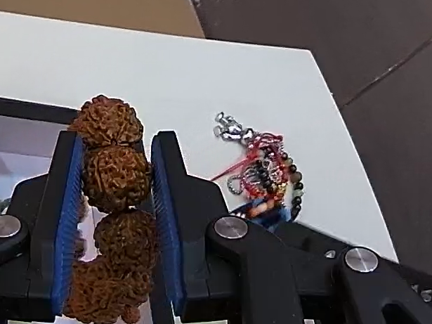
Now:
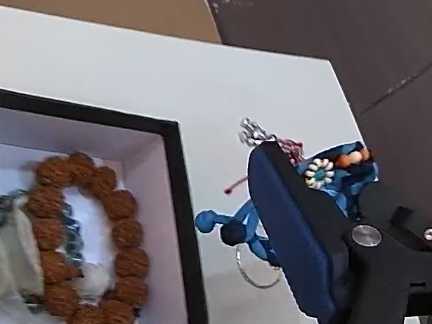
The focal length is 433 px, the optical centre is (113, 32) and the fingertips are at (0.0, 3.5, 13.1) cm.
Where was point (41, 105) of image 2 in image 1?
out of view
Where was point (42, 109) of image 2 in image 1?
out of view
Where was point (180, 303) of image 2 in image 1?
[145, 309]
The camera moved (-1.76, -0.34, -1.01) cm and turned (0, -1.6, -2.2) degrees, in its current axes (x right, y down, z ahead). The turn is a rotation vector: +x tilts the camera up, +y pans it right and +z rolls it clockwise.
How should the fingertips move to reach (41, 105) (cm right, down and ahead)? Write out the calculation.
Same point in image 1: out of view, so can't triangulate
Depth ≈ 20.5 cm
Right of the camera = (x − centre x) × depth ÷ focal length = (41 − 113) × 20.5 ÷ 433 = -3.4 cm
Down from the camera = (y − centre y) × depth ÷ focal length = (105 − 32) × 20.5 ÷ 433 = 3.5 cm
Offset = (right, down, depth) − fingertips = (-3.4, 3.5, 20.5) − (0.0, 3.5, 13.1) = (-3.4, 0.0, 7.4) cm
Would the fingertips close on that exact spot? no
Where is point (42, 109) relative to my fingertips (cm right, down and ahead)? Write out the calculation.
Same point in image 1: out of view, so can't triangulate
Depth ≈ 20.8 cm
Right of the camera = (x − centre x) × depth ÷ focal length = (42 − 113) × 20.8 ÷ 433 = -3.4 cm
Down from the camera = (y − centre y) × depth ÷ focal length = (109 − 32) × 20.8 ÷ 433 = 3.7 cm
Offset = (right, down, depth) − fingertips = (-3.4, 3.7, 20.8) − (0.0, 3.5, 13.1) = (-3.4, 0.2, 7.7) cm
Would the fingertips close on that exact spot? no
